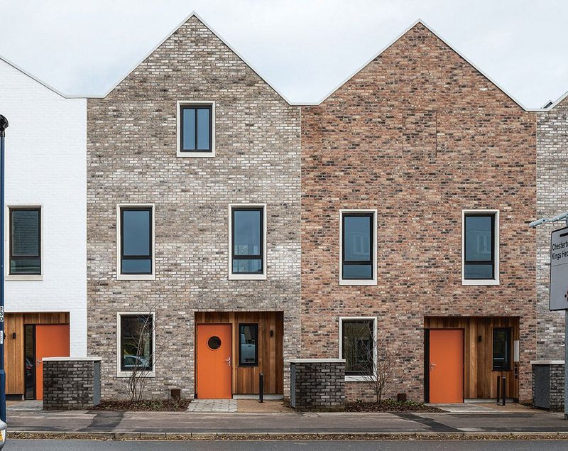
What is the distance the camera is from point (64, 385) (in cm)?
1750

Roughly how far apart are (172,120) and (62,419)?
8789 mm

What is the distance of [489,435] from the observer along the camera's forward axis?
568 inches

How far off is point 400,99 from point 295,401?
910cm

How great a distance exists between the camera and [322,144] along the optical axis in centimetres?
2028

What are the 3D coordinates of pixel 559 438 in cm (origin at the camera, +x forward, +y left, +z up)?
(1444, -568, -439)

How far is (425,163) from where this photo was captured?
2034cm

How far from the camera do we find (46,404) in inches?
687

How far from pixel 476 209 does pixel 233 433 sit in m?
10.2

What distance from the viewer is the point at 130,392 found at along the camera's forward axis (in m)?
19.5

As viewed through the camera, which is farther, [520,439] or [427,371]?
[427,371]

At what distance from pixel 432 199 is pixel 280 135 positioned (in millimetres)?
4795

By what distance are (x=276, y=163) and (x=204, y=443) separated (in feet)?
30.1

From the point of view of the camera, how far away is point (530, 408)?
19.4 metres

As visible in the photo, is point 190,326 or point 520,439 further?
point 190,326

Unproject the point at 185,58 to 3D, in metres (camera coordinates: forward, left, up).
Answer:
(20.30, 2.85, 4.83)

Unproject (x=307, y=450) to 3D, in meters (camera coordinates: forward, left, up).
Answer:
(12.76, -0.42, -4.10)

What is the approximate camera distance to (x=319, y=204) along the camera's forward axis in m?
20.2

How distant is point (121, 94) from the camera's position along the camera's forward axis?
20.2 metres

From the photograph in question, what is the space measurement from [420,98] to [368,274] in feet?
17.6
